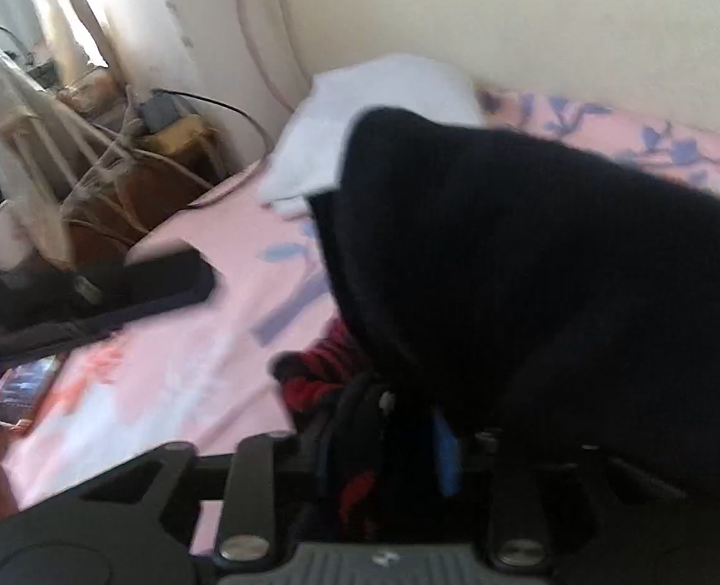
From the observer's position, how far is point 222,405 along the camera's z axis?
0.272 m

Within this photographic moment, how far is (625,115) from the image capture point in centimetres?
34.5

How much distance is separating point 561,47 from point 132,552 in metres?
0.534

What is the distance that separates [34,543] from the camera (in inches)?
1.90

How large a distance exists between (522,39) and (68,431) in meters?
0.600

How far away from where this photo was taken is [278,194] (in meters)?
0.475

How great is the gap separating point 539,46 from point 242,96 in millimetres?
464

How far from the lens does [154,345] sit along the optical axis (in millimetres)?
363

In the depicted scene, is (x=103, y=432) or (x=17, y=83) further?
(x=17, y=83)

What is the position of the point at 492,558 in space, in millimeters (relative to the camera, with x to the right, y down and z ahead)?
(17, 36, 54)

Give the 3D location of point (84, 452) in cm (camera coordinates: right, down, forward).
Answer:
(-21.4, 12.0, 29.7)

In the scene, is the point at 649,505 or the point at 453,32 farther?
the point at 453,32

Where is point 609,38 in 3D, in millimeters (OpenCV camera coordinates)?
(244, -257, 365)

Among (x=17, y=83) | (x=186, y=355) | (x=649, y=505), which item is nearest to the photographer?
(x=649, y=505)

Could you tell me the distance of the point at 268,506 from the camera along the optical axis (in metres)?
0.064

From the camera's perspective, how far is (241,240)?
17.33 inches

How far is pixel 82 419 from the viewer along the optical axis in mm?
331

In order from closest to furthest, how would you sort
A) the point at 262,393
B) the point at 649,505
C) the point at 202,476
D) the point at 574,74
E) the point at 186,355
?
the point at 649,505, the point at 202,476, the point at 262,393, the point at 186,355, the point at 574,74

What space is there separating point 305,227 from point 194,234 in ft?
0.614

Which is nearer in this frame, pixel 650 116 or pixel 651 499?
pixel 651 499

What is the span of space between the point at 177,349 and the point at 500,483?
31.6 centimetres

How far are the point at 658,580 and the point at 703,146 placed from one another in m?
0.351
